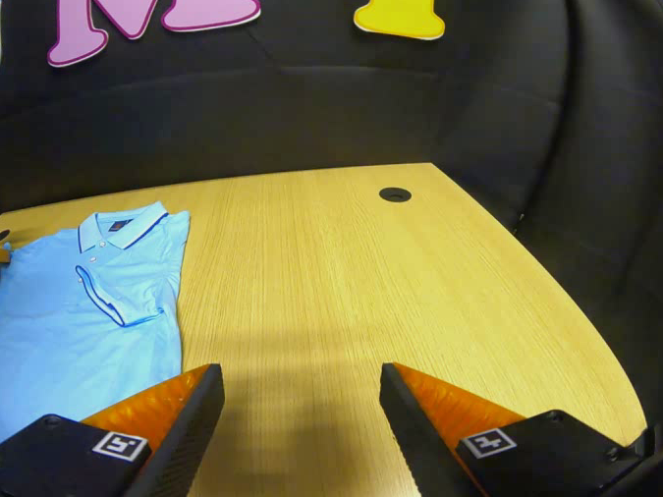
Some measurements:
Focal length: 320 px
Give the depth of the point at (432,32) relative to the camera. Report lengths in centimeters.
39.4
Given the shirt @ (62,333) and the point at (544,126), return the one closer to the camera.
shirt @ (62,333)
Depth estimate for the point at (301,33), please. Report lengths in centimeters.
37.7
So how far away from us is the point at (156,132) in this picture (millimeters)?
462
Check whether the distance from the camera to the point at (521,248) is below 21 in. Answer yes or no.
yes
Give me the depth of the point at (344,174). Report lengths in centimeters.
58.6
